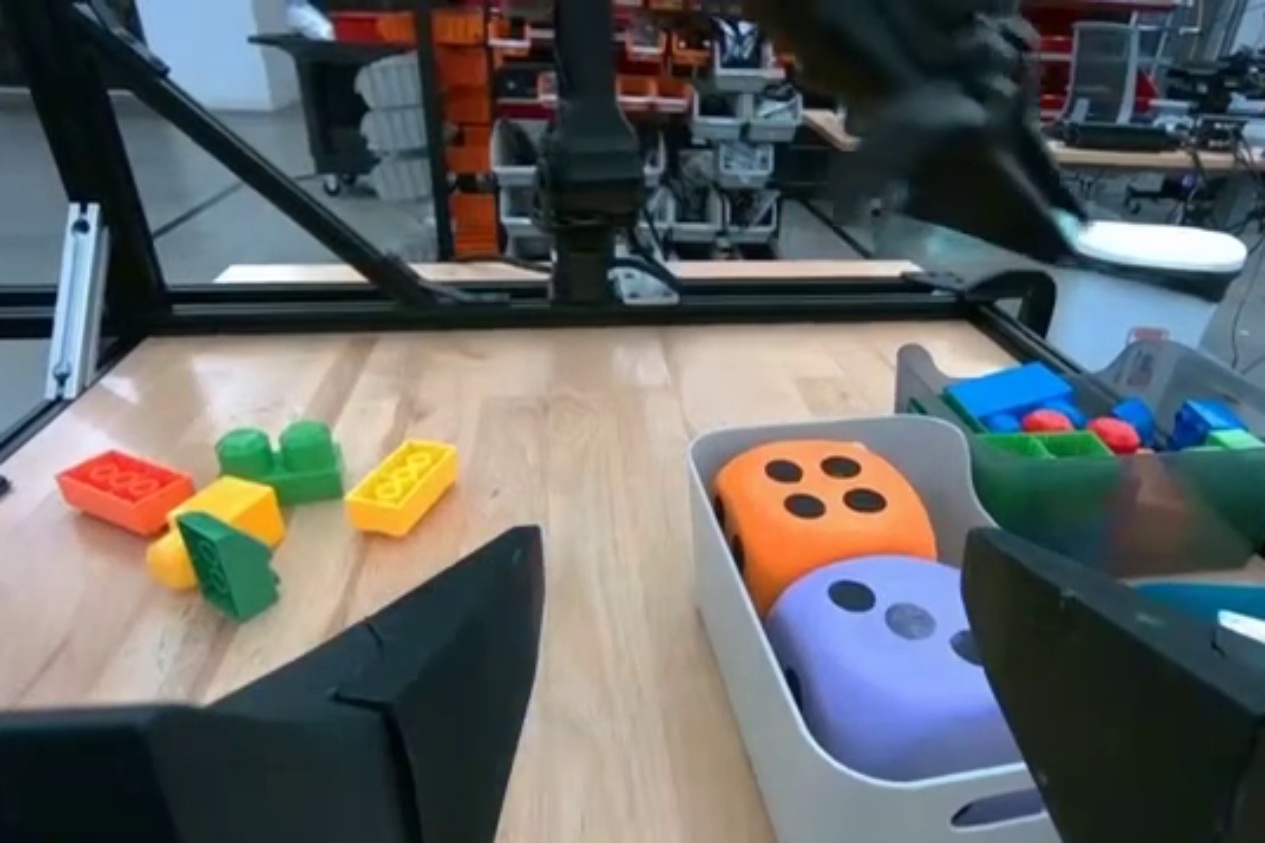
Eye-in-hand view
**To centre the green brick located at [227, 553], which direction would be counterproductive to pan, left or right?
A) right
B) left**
A)

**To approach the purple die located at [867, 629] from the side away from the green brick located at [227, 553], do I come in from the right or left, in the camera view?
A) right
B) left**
A)

